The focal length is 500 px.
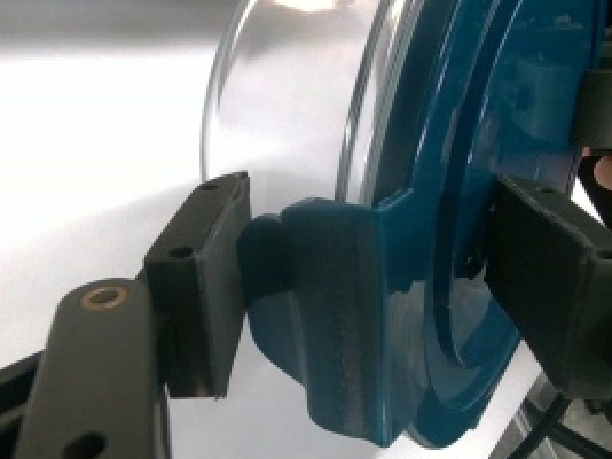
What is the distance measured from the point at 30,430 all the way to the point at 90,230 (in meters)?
0.13

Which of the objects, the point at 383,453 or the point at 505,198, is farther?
the point at 383,453

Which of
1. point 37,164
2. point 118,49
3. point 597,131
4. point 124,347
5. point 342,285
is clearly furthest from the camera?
point 118,49

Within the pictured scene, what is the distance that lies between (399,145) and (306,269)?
1.10 inches

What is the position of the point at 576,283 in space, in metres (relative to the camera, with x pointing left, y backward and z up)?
(-0.044, -0.078, -0.009)

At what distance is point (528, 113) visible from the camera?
12.6 centimetres

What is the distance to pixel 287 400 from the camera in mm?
197

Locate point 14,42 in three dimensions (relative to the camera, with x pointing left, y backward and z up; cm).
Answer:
(10.3, -18.2, 6.7)

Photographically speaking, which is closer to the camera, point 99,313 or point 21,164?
point 99,313

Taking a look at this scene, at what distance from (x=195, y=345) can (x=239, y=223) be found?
30mm

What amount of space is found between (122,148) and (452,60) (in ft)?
0.47

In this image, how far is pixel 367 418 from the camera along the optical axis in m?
0.09

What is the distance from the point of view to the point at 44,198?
16.9cm

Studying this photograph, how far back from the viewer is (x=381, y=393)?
9.0cm

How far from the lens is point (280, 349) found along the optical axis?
0.11 metres

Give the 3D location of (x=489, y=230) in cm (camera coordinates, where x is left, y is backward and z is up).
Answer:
(-4.3, -11.3, 0.0)

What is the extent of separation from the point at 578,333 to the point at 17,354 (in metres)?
0.15

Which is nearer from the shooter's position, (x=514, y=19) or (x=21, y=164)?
(x=514, y=19)

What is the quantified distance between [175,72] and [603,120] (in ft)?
0.56

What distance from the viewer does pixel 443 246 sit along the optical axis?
3.80 inches

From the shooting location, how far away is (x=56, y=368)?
0.206 ft

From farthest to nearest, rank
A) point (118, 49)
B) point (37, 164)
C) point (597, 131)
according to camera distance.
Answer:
point (118, 49), point (37, 164), point (597, 131)

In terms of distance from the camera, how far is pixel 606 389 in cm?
8.0
